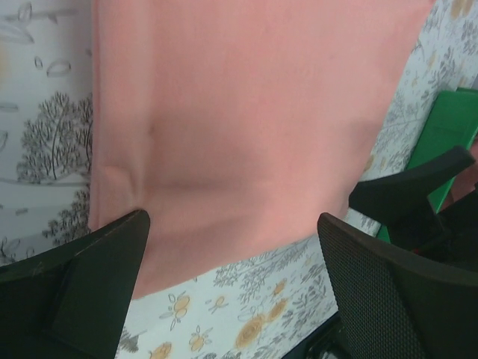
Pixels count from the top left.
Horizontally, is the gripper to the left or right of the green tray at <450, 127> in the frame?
left
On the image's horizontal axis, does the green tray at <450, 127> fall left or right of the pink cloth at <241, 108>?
right
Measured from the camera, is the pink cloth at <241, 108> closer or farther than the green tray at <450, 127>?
closer
